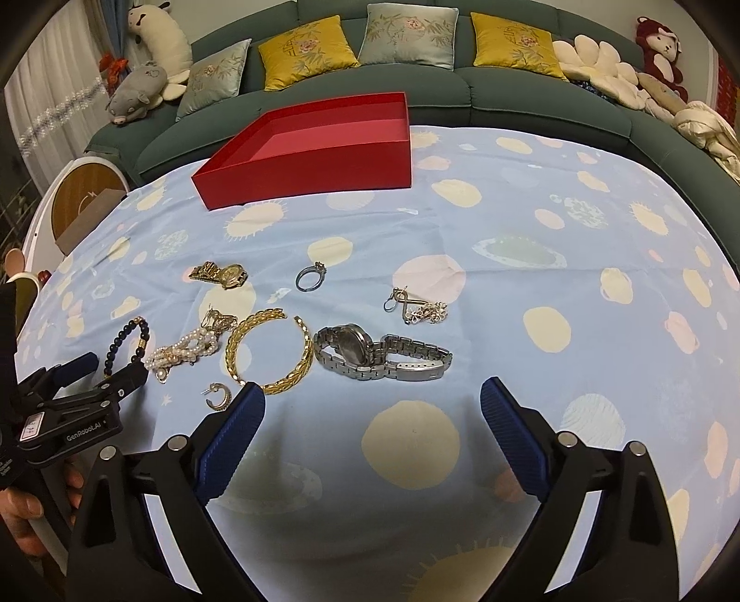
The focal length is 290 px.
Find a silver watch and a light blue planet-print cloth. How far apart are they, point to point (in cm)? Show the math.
Silver watch: at (379, 354), depth ≈ 14.4 cm
Light blue planet-print cloth: at (532, 278), depth ≈ 17.4 cm
Gap in the image plane ≈ 11.5 cm
Depth gap = 17.4 − 14.4 = 3.0 cm
Total distance = √(gap in the image plane² + depth gap²) = √(11.5² + 3.0²) = 11.9 cm
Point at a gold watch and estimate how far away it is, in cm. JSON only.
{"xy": [222, 274], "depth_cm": 21.4}
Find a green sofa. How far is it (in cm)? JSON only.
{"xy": [462, 92], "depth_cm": 68.3}
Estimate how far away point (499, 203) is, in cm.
22.9
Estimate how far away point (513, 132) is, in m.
0.334
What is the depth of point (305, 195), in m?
0.271
